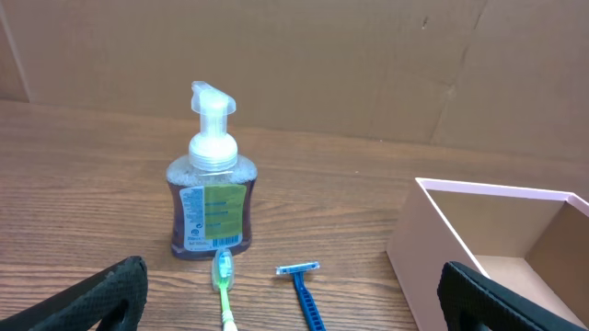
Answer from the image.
Q1. Tell me the distance from the camera to the surface at [125, 70].
A1. 530 mm.

Q2. What is the depth value of the surface at [317, 138]?
A2. 596 mm.

Q3. Range to the surface at [239, 106]?
A3. 582 mm.

Q4. quick q: the surface at [83, 303] under 30 mm from the cam?
A4. No.

Q5. I'm trying to tell which is farther from the camera, the surface at [362, 229] or the surface at [248, 303].
A5. The surface at [362, 229].

Q6. I'd like the distance from the camera to the surface at [132, 289].
A6. 88 mm.

